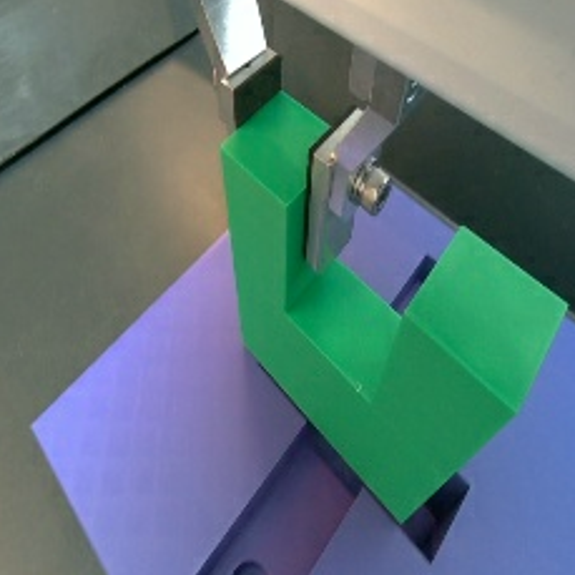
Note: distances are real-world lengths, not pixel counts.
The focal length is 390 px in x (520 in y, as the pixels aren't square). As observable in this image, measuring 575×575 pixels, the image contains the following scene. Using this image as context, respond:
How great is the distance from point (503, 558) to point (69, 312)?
0.930 feet

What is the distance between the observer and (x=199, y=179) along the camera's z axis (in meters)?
0.34

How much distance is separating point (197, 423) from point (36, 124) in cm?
30.0

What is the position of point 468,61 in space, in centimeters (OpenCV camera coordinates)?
(3.0, -2.8, 6.6)

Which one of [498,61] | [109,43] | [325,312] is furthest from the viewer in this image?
[109,43]

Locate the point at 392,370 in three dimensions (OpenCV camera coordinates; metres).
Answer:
(0.032, 0.019, 0.122)

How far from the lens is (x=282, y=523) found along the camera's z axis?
0.19 metres

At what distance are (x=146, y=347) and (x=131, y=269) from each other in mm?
105

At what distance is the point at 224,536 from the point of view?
169 millimetres

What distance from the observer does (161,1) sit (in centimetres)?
41.1

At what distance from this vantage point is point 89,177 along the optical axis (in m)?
0.34

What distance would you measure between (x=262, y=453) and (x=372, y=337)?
0.228ft

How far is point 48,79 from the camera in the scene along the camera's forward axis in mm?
357

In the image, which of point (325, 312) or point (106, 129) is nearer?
point (325, 312)

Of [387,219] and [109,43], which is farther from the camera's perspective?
[109,43]

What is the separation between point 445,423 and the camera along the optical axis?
0.12m

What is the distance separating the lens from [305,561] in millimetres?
183

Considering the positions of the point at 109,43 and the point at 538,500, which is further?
the point at 109,43

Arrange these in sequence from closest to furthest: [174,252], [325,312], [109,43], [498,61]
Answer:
[498,61], [325,312], [174,252], [109,43]

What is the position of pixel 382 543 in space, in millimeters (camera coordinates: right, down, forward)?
(41, 83, 169)

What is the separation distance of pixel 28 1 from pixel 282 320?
36.2 centimetres

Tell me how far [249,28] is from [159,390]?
0.439 ft

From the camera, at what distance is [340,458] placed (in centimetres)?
20.0
